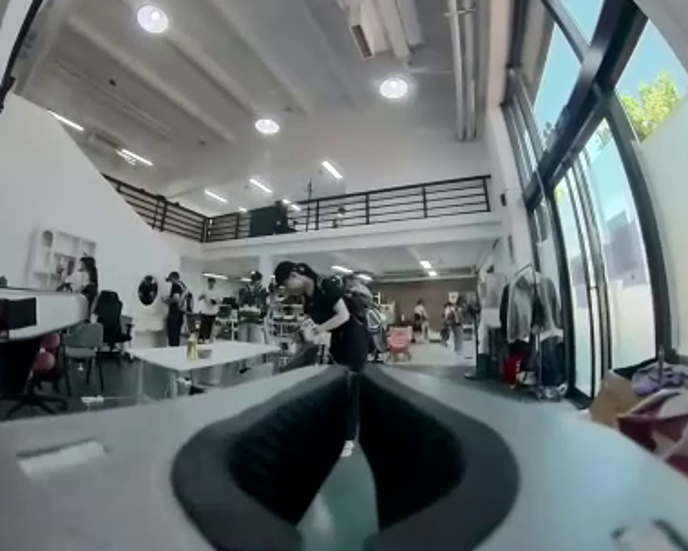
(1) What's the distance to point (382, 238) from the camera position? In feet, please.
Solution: 17.8 feet
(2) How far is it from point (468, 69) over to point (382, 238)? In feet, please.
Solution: 11.4 feet
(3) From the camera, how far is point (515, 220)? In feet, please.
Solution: 12.0 feet
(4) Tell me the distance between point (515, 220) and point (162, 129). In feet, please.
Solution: 24.9 feet
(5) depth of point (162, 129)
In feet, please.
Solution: 17.0 feet
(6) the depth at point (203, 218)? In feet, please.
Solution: 20.4 feet
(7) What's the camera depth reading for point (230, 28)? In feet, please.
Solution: 10.4 feet
